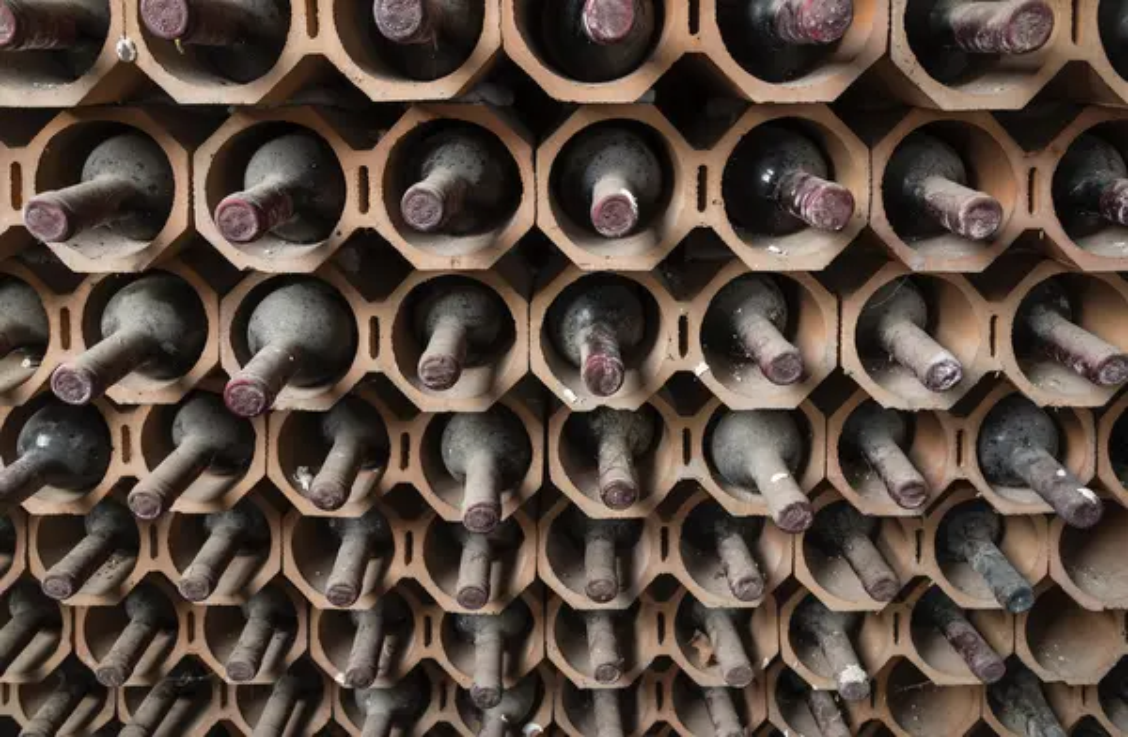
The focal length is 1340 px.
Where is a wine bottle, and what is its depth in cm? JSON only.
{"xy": [138, 339], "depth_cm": 85.9}
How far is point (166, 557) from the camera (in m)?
0.956
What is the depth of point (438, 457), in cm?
95.6
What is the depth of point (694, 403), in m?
0.933
